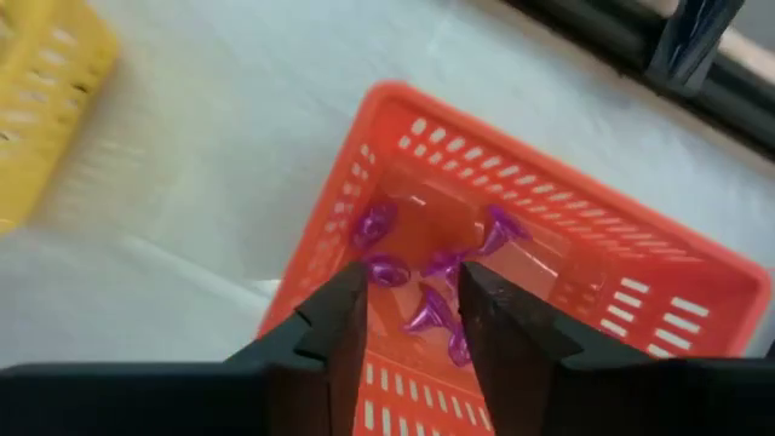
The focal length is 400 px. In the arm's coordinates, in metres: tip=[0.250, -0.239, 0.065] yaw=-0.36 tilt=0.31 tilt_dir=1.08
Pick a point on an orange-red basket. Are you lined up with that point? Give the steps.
Orange-red basket: pixel (658, 286)
Where the gripper would land: (403, 251)
Gap right in the image ≈ 0.106 m
Gap up in the image ≈ -0.012 m
Image right, in the arm's axes = (cos(yaw), sin(yaw)) = (cos(-0.36), sin(-0.36)) = (0.936, -0.352)
Image up, in the arm's axes = (-sin(yaw), cos(yaw)) = (0.352, 0.936)
Move = gap right × image right + gap up × image up = 0.106 × (0.936, -0.352) + (-0.012) × (0.352, 0.936) = (0.095, -0.049) m
New position = tip + move = (0.250, -0.239) + (0.095, -0.049) = (0.345, -0.288) m
Distance to move = √(0.095² + (-0.049)²) = 0.107 m
Lined up (within 0.02 m)? 0.107 ≥ 0.02, so no
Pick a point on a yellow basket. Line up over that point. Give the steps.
Yellow basket: pixel (57, 40)
Where the gripper would land: (403, 251)
Gap right in the image ≈ -0.109 m
Gap up in the image ≈ 0.070 m
Image right, in the arm's axes = (cos(yaw), sin(yaw)) = (cos(-0.36), sin(-0.36)) = (0.936, -0.352)
Image up, in the arm's axes = (-sin(yaw), cos(yaw)) = (0.352, 0.936)
Move = gap right × image right + gap up × image up = -0.109 × (0.936, -0.352) + 0.070 × (0.352, 0.936) = (-0.077, 0.104) m
New position = tip + move = (0.250, -0.239) + (-0.077, 0.104) = (0.173, -0.135) m
Distance to move = √((-0.077)² + 0.104²) = 0.129 m
Lined up before moving (within 0.02 m)? 0.129 ≥ 0.02, so no
